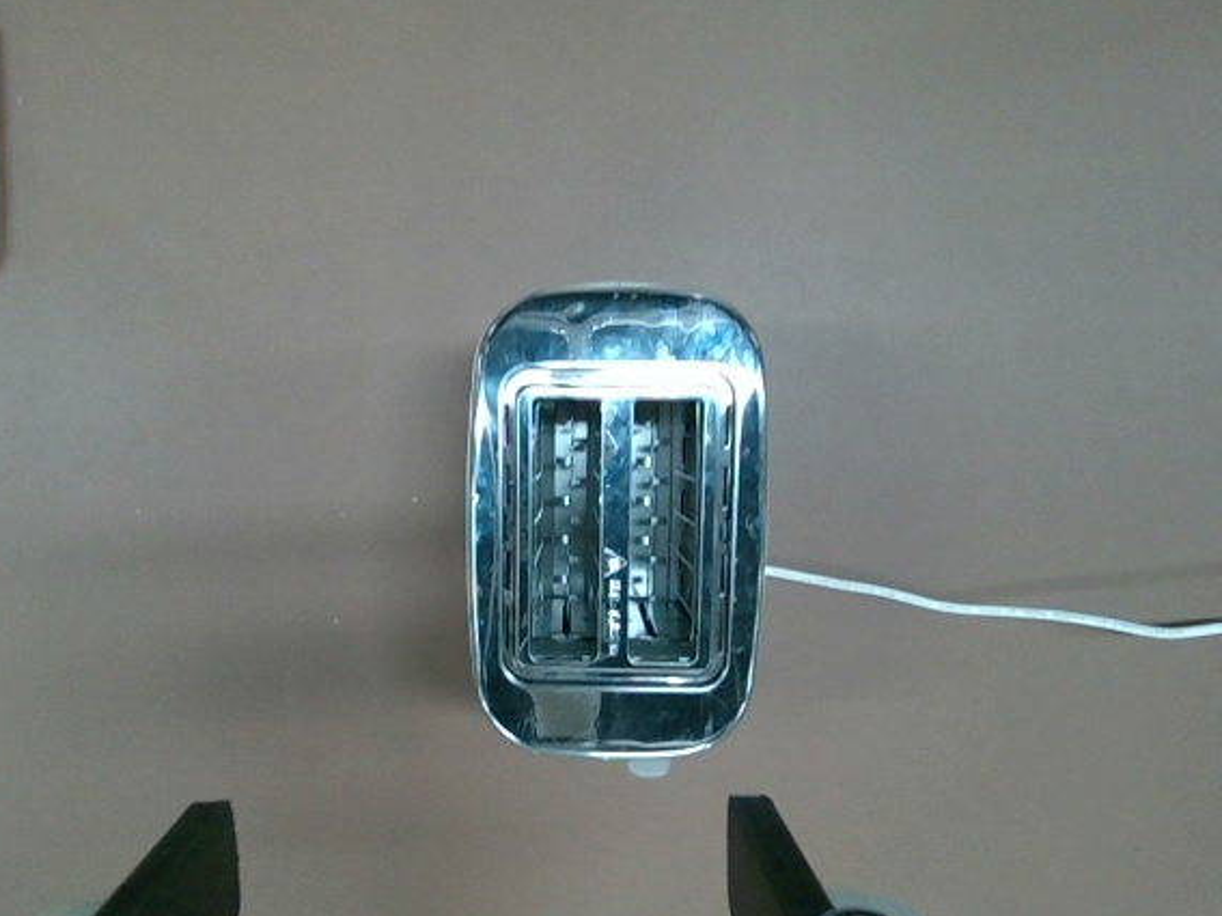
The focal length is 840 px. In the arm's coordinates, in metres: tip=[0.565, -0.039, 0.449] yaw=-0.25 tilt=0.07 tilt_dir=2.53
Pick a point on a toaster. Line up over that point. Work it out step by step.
Toaster: at (619, 550)
Going straight down, the gripper lands at: (551, 554)
Offset right in the picture ≈ 0.039 m
Offset up in the picture ≈ 0.014 m
Picture right, in the arm's axes = (cos(yaw), sin(yaw)) = (cos(-0.25), sin(-0.25)) = (0.969, -0.247)
Picture up, in the arm's axes = (-sin(yaw), cos(yaw)) = (0.247, 0.969)
Move = offset right × picture right + offset up × picture up = 0.039 × (0.969, -0.247) + 0.014 × (0.247, 0.969) = (0.041, 0.004) m
New position = tip + move = (0.565, -0.039) + (0.041, 0.004) = (0.606, -0.035) m
Length of the move = √(0.041² + 0.004²) = 0.041 m
Already lined up (within 0.02 m)? 0.041 ≥ 0.02, so no
